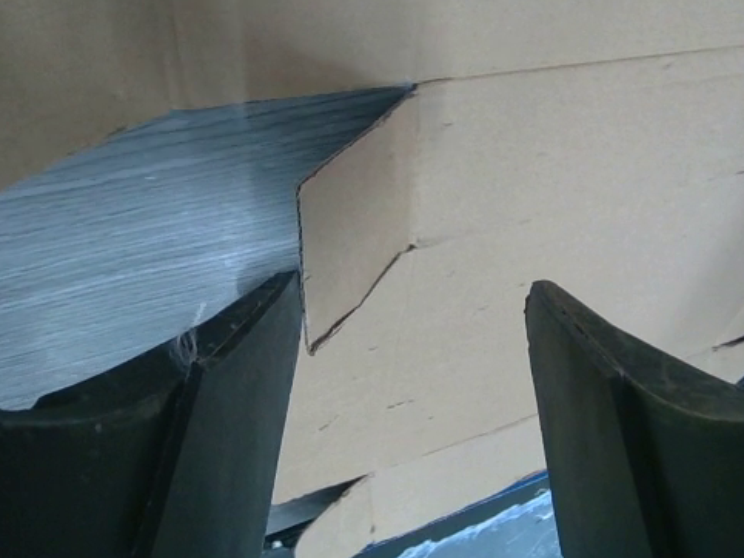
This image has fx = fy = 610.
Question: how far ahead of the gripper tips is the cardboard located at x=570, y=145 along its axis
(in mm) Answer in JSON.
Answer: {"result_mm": 69}

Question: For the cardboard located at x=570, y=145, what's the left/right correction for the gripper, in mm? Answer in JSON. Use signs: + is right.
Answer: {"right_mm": 56}

